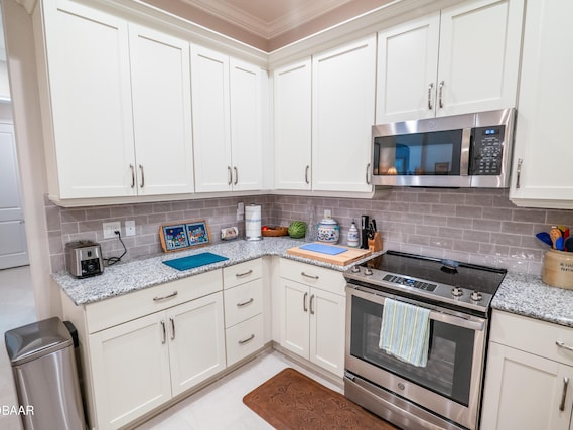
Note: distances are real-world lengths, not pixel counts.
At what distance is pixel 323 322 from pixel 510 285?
1142 mm

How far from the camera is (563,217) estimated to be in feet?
5.67

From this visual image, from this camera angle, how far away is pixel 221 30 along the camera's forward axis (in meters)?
2.54

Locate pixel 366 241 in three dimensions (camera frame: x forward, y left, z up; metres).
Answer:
(2.41, -0.63, -0.21)

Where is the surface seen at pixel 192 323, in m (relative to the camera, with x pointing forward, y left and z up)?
(1.95, 0.63, -0.72)

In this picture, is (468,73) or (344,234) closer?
(468,73)

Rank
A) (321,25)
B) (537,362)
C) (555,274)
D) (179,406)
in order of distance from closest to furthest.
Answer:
(537,362), (555,274), (179,406), (321,25)

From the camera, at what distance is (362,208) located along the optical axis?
8.26ft

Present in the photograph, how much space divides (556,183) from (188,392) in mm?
2490

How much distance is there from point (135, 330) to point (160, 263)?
51 centimetres

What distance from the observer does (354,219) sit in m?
2.57

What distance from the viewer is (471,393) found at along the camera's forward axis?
152 centimetres

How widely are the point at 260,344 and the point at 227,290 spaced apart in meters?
0.65

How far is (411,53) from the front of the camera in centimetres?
186

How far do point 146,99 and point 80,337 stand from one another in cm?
149

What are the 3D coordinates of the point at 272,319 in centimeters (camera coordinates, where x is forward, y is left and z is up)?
(253, 12, -89)

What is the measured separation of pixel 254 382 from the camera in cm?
222

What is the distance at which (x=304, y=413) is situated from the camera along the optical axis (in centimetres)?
193

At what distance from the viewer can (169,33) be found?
196cm

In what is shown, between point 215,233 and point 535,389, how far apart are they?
2325 mm

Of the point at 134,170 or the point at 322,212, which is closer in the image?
the point at 134,170

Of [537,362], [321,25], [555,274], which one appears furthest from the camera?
[321,25]

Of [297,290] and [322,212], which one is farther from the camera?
[322,212]
